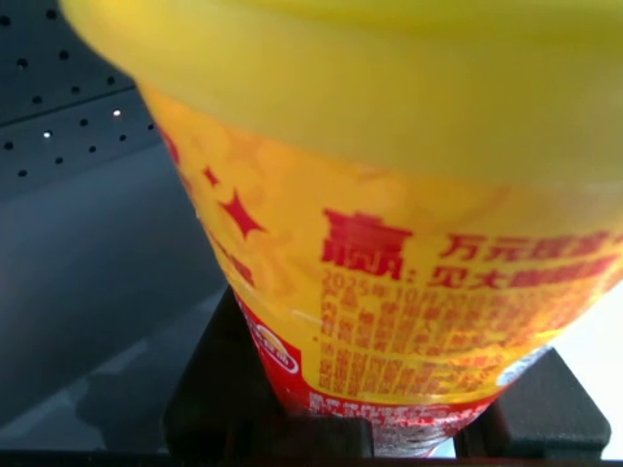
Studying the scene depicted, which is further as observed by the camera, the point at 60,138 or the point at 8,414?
the point at 60,138

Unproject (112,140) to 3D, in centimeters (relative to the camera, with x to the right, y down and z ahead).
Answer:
(-14.7, -6.9, 31.8)

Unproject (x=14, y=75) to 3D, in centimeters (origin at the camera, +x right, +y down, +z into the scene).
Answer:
(-17.6, -9.4, 25.6)

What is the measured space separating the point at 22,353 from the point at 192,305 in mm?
90

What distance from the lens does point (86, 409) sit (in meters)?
0.213

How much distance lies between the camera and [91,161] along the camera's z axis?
1.035ft

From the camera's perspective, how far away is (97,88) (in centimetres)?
29.2

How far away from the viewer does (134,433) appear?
0.209m

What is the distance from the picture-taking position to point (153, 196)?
31.5 centimetres

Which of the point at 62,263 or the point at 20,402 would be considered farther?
the point at 62,263

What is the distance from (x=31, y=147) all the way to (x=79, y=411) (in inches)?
6.95

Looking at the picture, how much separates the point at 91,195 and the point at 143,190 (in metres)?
0.035

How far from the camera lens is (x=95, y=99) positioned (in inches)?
11.61

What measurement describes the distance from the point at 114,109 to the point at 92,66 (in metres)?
0.033

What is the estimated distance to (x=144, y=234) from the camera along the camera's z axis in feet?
0.956

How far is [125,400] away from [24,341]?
6.5cm

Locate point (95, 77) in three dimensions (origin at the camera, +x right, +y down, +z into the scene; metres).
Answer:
(-0.144, -0.104, 0.287)

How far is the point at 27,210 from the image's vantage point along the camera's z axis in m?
0.285

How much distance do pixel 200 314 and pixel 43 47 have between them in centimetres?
18.6

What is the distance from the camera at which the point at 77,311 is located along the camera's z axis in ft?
0.805
